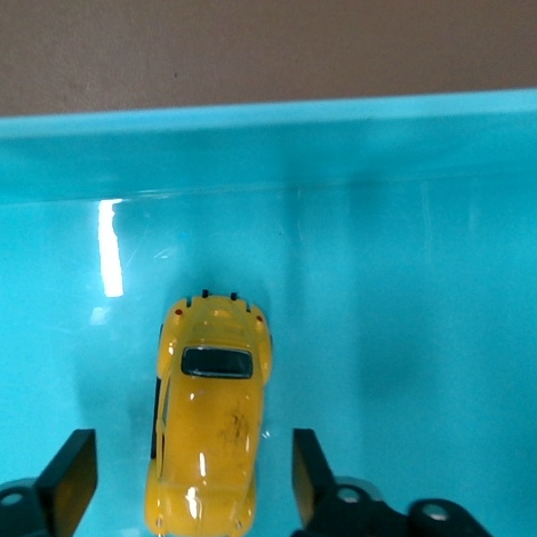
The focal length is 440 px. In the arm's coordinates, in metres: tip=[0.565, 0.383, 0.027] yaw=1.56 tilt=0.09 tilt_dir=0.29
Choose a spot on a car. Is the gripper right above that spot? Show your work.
Car: pixel (206, 417)
Where the gripper would land: (193, 446)
Error right in the image: about 0.005 m
Error up in the image: about 0.017 m
Image right, in the arm's axes = (cos(yaw), sin(yaw)) = (cos(1.56), sin(1.56)) = (0.011, 1.000)
Image up, in the arm's axes = (-sin(yaw), cos(yaw)) = (-1.000, 0.011)
Move = error right * image right + error up * image up = 0.005 * (0.011, 1.000) + 0.017 * (-1.000, 0.011) = (-0.017, 0.005) m
New position = tip + move = (0.565, 0.383) + (-0.017, 0.005) = (0.548, 0.388) m
Distance to move = sqrt((-0.017)^2 + 0.005^2) = 0.018 m
Lined up (within 0.02 m)? 0.018 < 0.02, so yes
